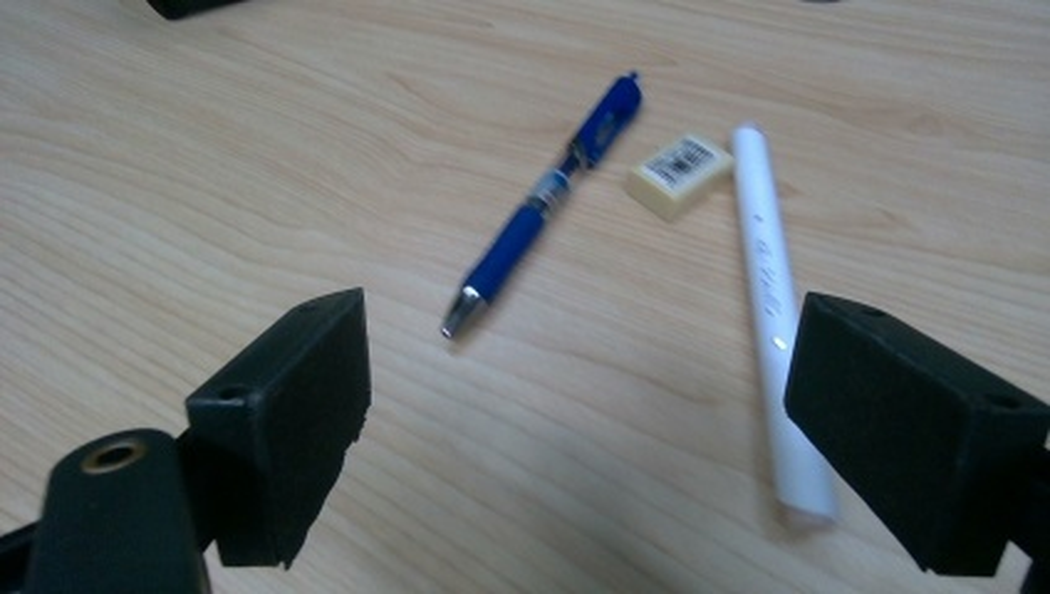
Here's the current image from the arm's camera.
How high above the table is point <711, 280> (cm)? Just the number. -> 0.0
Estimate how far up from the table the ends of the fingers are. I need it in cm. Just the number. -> 5.0
